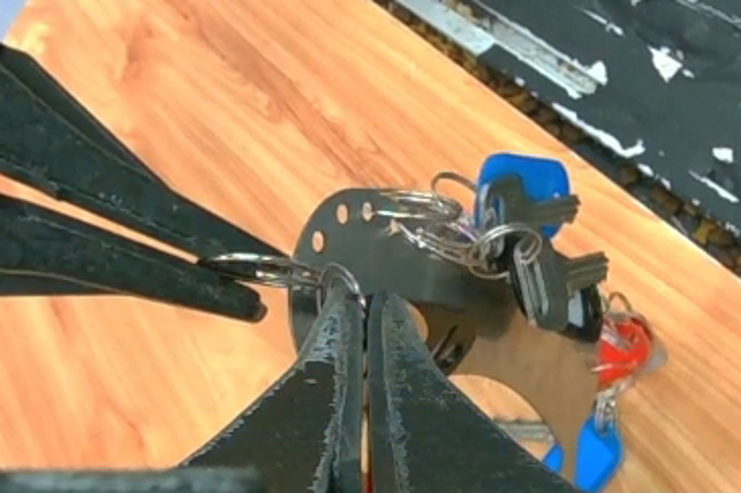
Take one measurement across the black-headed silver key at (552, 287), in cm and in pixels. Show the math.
Real span ~ 1.9 cm
Endpoints: (542, 328), (561, 253)
Span in pixels = sqrt((561 - 542)**2 + (328 - 253)**2) = 77 px
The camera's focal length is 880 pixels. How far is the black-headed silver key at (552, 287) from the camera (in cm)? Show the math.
Depth = focal length * real span / span in pixels = 880 * 1.9 / 77 = 21.7 cm
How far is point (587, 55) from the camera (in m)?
0.355
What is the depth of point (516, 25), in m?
0.381
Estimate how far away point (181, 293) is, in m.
0.150
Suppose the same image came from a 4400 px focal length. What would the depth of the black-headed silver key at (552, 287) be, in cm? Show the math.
Depth = focal length * real span / span in pixels = 4400 * 1.9 / 77 = 108.6 cm
